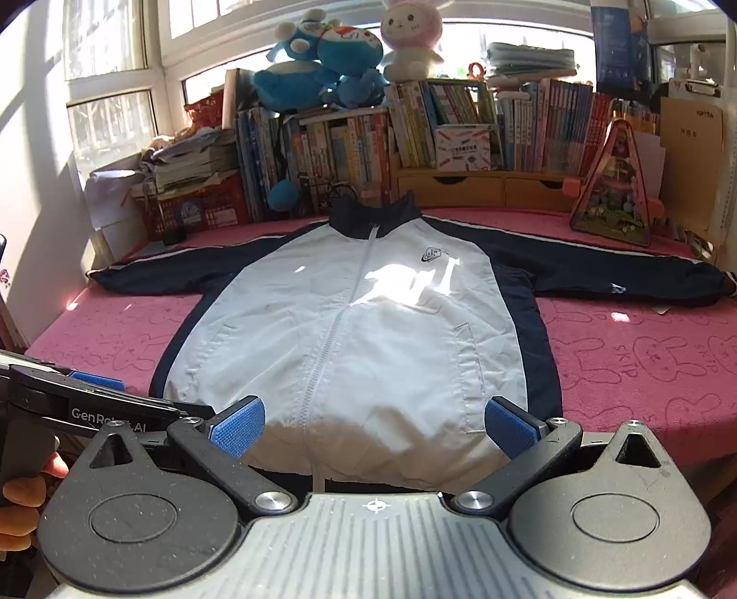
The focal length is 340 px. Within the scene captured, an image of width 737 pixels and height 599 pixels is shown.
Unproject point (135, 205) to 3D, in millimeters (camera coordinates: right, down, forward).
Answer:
(-695, -324, 778)

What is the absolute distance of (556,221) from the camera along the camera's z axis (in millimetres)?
649

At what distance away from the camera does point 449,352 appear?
1.080 feet

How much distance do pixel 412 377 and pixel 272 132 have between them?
2.218 feet

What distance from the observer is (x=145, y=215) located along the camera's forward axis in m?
0.80

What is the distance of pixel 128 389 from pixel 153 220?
677 millimetres

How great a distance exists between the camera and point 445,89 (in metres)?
0.65

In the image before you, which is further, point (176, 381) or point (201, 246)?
point (201, 246)

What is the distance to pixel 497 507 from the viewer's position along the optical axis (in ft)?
0.18

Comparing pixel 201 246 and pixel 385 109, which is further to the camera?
pixel 201 246

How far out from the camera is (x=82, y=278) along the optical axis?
2.026ft

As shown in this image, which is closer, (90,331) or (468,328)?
(468,328)

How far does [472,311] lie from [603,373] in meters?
0.17

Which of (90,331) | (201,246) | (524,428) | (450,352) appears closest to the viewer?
(524,428)

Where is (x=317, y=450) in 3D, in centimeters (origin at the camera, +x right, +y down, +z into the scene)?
(-5.2, 11.6, 28.4)

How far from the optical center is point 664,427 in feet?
0.76

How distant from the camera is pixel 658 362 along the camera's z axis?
0.979 ft

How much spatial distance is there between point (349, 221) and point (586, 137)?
582mm

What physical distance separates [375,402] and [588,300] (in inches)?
12.94

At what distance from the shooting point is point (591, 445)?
75 mm

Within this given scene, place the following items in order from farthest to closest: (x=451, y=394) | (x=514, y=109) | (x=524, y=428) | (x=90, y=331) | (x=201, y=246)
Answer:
(x=201, y=246)
(x=514, y=109)
(x=90, y=331)
(x=451, y=394)
(x=524, y=428)

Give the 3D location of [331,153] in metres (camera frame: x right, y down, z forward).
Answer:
(-0.106, -0.383, 0.737)

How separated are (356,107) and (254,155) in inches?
10.31
